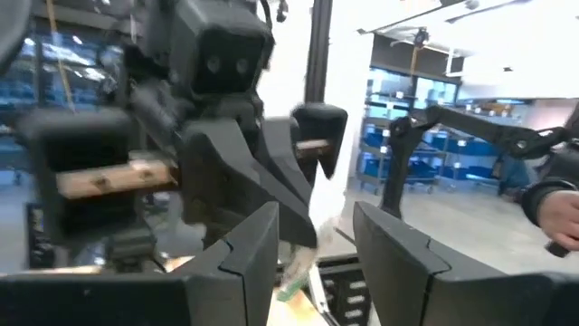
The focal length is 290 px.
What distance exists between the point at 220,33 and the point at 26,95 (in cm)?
457.4

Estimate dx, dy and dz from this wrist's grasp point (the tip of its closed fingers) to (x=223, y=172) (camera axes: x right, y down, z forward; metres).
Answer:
(-0.046, -0.016, 0.044)

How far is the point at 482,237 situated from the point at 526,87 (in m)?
2.676

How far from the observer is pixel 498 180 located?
4.919 metres

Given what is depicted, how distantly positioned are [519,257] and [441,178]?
7.543 ft

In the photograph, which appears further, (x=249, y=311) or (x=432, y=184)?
(x=432, y=184)

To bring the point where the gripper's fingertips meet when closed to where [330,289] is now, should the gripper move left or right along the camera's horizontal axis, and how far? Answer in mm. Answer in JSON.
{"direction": "right", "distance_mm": 87}

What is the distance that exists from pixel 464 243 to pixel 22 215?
4546mm

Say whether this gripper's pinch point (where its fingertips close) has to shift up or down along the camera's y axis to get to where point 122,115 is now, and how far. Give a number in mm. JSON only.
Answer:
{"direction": "up", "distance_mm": 43}

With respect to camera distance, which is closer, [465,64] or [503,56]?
[503,56]

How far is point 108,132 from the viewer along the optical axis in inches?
5.18

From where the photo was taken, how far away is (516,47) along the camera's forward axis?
4.426 m

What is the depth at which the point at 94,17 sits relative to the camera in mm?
3746

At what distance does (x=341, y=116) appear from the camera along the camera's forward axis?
22.4cm

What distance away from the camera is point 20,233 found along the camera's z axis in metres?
2.502

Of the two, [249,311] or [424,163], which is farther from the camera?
[424,163]

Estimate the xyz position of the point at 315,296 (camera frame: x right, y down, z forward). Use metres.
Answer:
(0.051, 0.277, 0.619)

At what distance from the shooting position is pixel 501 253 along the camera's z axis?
9.823 ft

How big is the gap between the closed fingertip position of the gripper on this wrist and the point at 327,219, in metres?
0.021

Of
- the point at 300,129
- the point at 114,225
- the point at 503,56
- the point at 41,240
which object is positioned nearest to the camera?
the point at 114,225

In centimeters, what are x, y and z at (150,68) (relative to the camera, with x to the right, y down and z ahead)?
(-11.6, -8.0, 24.0)

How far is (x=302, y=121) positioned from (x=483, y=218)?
4.763 m

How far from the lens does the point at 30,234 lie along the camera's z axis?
1.987 m

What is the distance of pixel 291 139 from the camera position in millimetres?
182

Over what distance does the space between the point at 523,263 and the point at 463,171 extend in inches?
98.66

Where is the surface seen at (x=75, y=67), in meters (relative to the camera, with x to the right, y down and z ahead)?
(-2.724, -1.239, 3.656)

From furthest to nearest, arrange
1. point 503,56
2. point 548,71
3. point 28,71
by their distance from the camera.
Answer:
point 503,56 > point 548,71 > point 28,71
